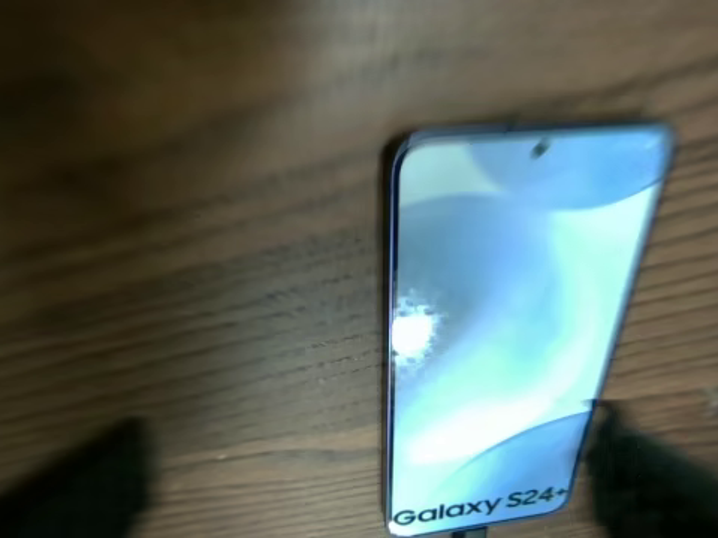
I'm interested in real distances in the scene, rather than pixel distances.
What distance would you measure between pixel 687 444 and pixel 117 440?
0.735 ft

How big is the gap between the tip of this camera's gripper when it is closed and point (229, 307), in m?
0.057

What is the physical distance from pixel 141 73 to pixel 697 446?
24.8 cm

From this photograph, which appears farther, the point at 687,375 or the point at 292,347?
the point at 687,375

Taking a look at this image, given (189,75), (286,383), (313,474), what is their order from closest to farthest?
1. (189,75)
2. (286,383)
3. (313,474)

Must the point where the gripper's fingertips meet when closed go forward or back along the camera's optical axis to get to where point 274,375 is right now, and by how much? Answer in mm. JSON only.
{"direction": "forward", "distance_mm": 54}

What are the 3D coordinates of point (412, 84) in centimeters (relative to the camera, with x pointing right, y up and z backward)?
(1.2, 4.4, -11.5)

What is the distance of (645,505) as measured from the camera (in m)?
0.077

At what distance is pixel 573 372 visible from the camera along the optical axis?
158 mm

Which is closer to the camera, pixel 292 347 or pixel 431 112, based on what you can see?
pixel 431 112

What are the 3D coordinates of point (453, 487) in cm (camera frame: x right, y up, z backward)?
(3.5, -8.0, -17.8)

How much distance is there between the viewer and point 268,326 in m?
0.140

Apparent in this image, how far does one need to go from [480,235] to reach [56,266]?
0.108 meters

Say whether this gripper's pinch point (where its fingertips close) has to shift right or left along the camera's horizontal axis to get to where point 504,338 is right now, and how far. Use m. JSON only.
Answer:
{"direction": "right", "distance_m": 0.046}

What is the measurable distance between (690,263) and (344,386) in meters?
0.119

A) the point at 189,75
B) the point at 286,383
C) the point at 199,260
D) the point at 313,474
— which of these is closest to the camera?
the point at 189,75

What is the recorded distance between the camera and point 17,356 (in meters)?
0.130

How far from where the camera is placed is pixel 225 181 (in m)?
0.118

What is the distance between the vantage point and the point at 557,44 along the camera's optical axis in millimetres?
116

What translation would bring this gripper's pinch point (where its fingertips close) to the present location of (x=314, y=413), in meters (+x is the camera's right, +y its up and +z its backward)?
(-0.013, -0.013, -0.064)

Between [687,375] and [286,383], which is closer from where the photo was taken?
[286,383]

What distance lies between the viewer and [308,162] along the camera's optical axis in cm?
11.9

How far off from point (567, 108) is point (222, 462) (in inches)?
5.95

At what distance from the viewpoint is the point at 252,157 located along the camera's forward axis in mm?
116

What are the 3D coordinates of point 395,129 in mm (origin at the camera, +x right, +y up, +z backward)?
(9, 34, -119)

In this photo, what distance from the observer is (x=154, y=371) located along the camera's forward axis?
5.54 inches

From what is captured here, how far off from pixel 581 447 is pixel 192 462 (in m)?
0.139
